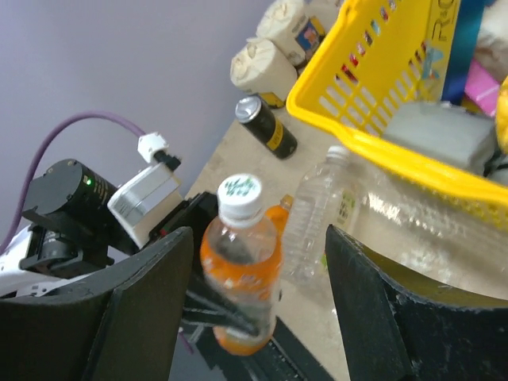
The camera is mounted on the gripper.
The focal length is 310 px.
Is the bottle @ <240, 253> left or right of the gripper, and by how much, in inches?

left 0.5 in

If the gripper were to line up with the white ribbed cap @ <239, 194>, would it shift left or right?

left

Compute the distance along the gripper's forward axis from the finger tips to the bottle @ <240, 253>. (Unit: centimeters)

approximately 3.1 cm

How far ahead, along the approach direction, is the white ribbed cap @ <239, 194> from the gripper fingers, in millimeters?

approximately 53 mm

